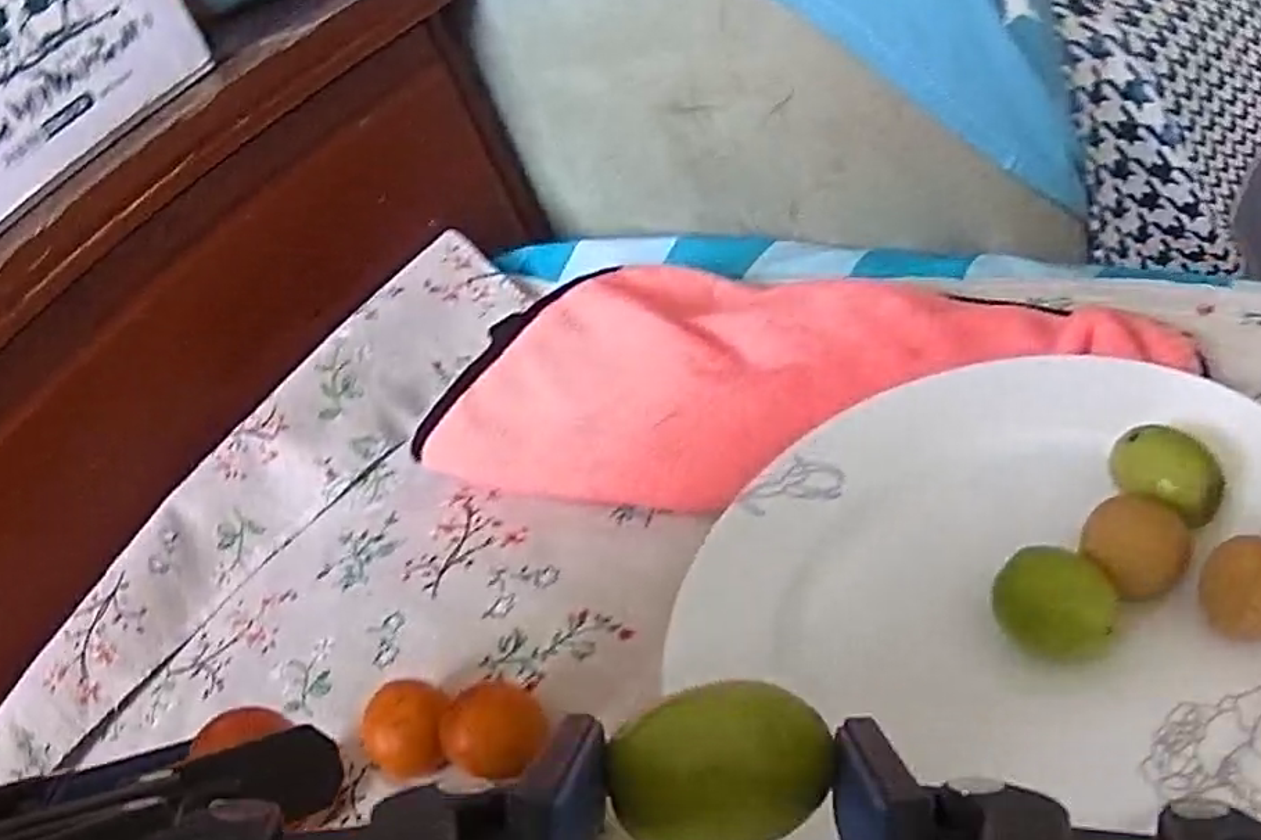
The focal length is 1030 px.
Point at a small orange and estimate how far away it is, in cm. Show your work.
Pixel: (492, 727)
Opposite edges: (469, 773), (519, 685)
Span in the image = sqrt((519 - 469)^2 + (773 - 685)^2) = 101 px
Real span: about 3.0 cm
Depth = focal length * real span / span in the image = 1030 * 3.0 / 101 = 30.6 cm
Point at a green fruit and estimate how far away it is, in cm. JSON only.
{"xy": [730, 764], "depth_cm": 13.0}
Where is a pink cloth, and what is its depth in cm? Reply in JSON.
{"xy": [654, 388], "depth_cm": 38.0}
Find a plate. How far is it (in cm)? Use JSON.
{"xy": [839, 582], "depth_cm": 30.7}
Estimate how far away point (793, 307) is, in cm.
39.2
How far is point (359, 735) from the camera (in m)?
0.31
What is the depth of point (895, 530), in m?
0.32
